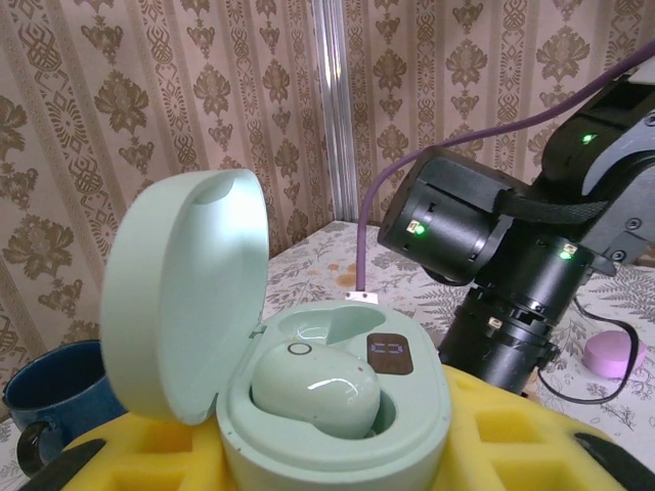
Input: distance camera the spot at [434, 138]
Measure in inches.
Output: ~29.0 in
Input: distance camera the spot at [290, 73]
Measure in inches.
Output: ~28.2 in
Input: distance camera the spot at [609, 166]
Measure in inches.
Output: ~7.7 in
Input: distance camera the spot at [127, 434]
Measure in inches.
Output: ~2.5 in
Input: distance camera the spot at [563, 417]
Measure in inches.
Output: ~2.6 in
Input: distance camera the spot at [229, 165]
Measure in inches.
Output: ~25.2 in
